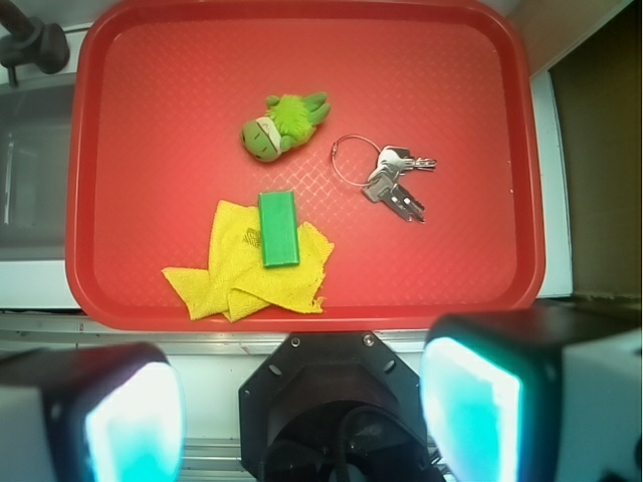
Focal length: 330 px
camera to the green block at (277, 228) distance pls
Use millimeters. 261
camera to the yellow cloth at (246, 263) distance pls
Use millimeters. 266
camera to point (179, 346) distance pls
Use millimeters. 274
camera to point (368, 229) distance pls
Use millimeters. 286
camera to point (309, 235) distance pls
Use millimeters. 279
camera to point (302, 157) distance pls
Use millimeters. 288
